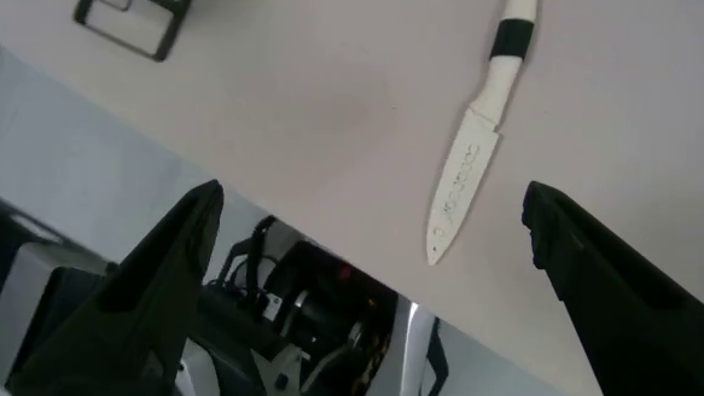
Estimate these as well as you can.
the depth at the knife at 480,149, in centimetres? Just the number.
26.4
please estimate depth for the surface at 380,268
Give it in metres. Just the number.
0.290
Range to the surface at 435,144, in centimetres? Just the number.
27.6
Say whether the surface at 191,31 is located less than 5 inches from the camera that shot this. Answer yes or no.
No
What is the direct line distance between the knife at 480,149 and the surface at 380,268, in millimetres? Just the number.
109
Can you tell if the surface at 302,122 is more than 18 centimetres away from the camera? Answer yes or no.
Yes
